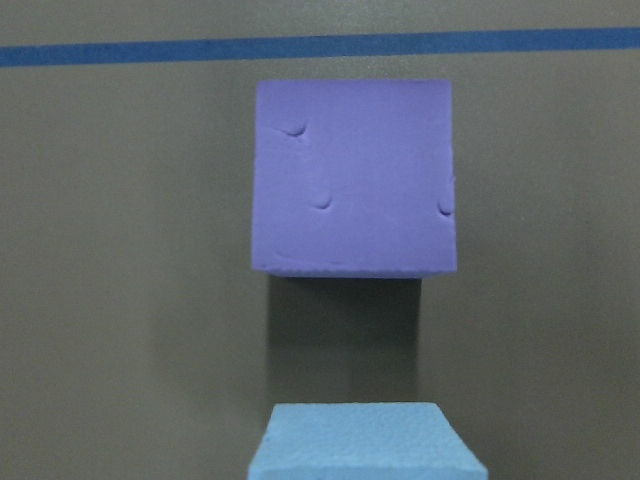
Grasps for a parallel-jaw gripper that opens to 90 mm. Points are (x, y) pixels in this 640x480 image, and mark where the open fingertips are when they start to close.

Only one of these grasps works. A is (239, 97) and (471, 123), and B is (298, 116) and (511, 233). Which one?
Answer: A

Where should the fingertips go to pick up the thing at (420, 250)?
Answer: [[239, 193], [464, 192]]

